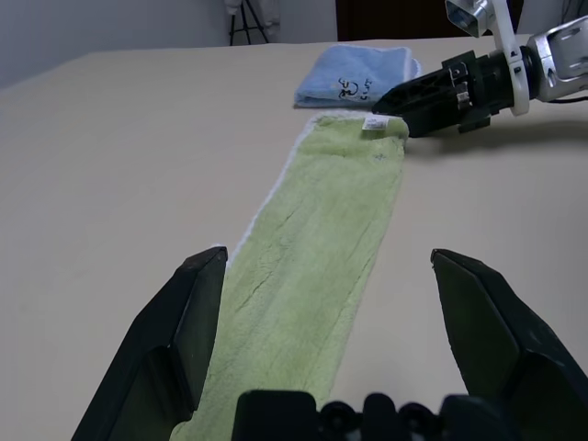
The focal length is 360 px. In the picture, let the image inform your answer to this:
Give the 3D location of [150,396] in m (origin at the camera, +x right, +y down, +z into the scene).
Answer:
(-0.030, 0.035, 0.073)

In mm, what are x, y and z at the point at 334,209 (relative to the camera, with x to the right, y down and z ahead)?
(35, -14, 320)

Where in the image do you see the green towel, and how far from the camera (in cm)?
(322, 248), 27.8 cm

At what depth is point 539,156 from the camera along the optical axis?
13.74 inches

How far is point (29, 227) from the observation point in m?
0.392

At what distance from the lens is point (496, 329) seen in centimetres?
8.5

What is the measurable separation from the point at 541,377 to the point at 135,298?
277 mm

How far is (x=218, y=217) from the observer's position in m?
0.349

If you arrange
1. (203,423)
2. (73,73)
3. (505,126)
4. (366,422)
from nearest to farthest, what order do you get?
(366,422) → (203,423) → (505,126) → (73,73)

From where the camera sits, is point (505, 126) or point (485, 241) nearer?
point (485, 241)

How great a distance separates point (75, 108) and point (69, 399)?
2.115 ft

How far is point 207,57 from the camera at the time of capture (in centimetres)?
84.0

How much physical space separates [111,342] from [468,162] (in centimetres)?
35.3

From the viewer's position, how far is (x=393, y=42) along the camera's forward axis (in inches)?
27.93

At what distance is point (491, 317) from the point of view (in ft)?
0.287

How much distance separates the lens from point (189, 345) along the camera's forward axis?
0.276 ft

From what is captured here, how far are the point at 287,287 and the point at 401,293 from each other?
0.263 feet

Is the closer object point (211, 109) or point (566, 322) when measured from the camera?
point (566, 322)
